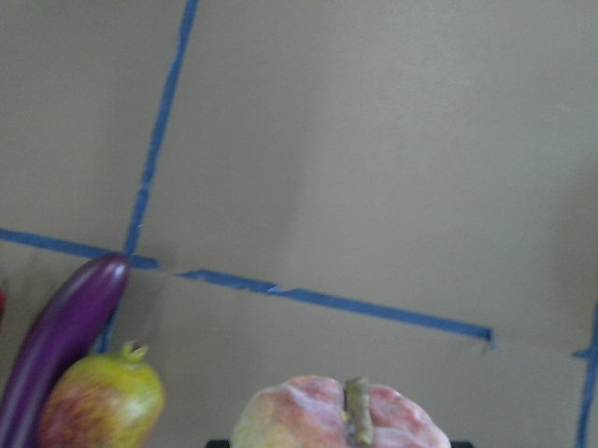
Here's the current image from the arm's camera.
1. What's the depth of the surface at column 217, row 326 in this frame?
34.7 centimetres
2. Give the depth of the surface at column 27, row 381 relative to the camera.
30.1 centimetres
3. Less than 30 centimetres from the camera: is that where the surface at column 484, row 294 is? Reply YES or NO.
NO
4. i need the depth for the surface at column 274, row 411
14.7 centimetres
